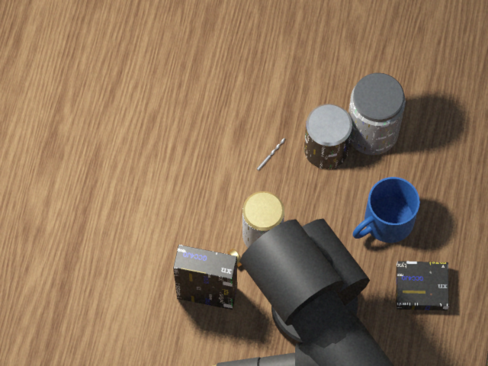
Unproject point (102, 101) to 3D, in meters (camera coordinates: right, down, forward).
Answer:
(-0.238, -0.137, 2.825)

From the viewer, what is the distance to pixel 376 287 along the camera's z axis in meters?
2.707

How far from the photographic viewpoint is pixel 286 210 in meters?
2.755

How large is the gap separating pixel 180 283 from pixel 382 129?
0.408 metres

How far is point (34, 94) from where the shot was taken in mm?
2829

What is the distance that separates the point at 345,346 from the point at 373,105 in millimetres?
452

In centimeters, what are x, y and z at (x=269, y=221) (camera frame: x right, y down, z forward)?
(4.0, 6.0, 261.9)

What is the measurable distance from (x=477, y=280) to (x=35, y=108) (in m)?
0.790

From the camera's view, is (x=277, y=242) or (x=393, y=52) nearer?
(x=277, y=242)

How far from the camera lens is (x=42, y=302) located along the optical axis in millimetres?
2698

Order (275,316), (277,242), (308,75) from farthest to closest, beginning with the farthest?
(308,75) → (275,316) → (277,242)

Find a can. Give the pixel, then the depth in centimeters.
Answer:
[327, 136], 268.3 centimeters

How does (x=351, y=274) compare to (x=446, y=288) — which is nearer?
(x=351, y=274)

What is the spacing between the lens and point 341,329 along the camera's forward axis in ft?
7.845

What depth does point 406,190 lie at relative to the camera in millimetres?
2709

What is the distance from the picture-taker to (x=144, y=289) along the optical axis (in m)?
2.706

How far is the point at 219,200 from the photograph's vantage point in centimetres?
276.1

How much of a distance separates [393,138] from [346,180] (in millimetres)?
105
